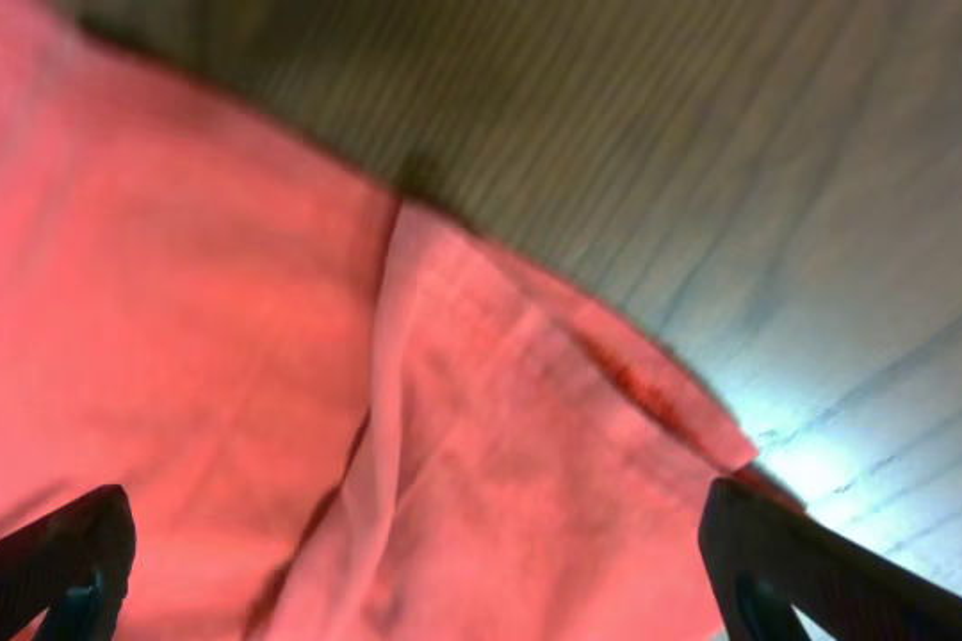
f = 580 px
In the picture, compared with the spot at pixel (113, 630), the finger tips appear higher.
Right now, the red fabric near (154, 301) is 152 mm from the gripper tips.
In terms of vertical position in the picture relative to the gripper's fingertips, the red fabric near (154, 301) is further up.
